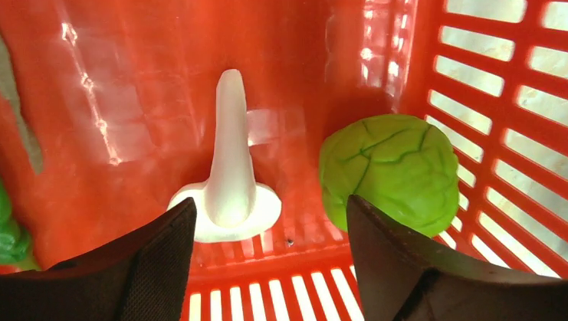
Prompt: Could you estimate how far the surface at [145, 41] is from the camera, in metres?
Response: About 0.152 m

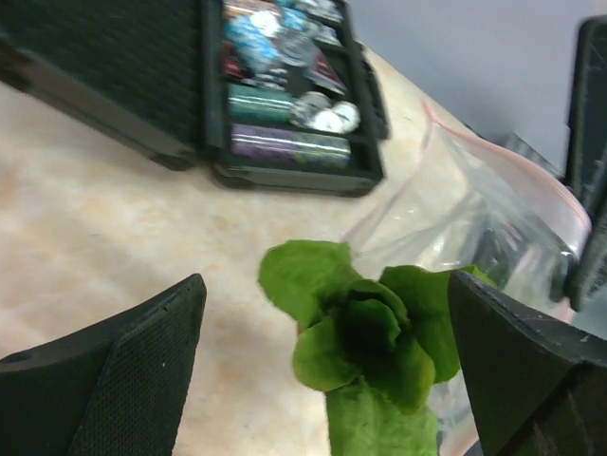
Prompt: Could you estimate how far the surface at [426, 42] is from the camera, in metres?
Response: About 0.698 m

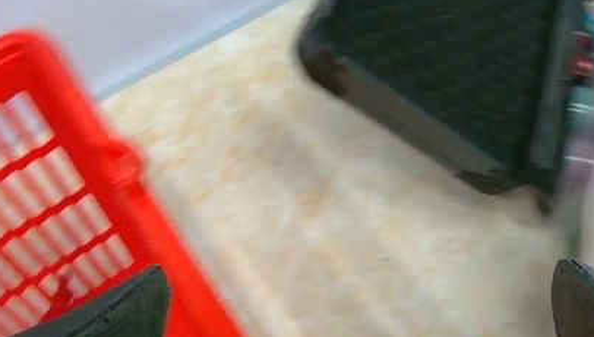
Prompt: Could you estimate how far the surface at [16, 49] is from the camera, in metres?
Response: About 0.395 m

